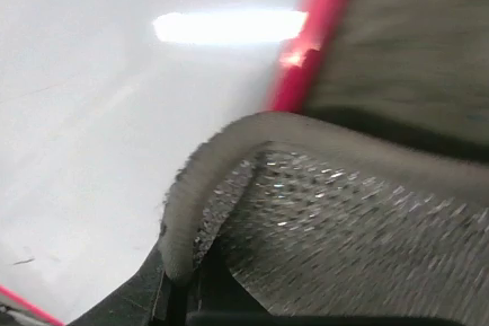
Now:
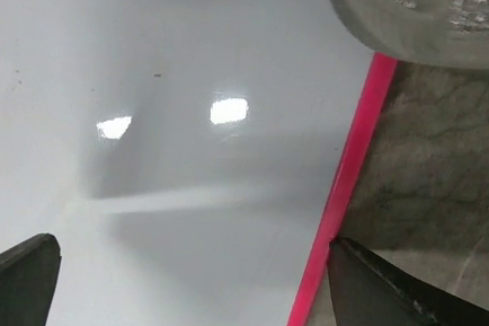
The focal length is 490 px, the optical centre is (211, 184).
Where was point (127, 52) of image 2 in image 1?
out of view
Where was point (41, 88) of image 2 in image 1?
out of view
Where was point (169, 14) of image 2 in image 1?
out of view
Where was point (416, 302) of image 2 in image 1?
on the gripper
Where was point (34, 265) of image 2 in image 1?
on the gripper
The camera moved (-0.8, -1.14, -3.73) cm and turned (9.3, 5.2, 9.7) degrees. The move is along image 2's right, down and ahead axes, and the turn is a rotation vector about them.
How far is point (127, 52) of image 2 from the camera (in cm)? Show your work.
In image 1: out of view, so can't triangulate
Depth ≈ 13.9 cm
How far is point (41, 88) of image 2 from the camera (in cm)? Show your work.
In image 1: out of view, so can't triangulate
Depth ≈ 15.4 cm
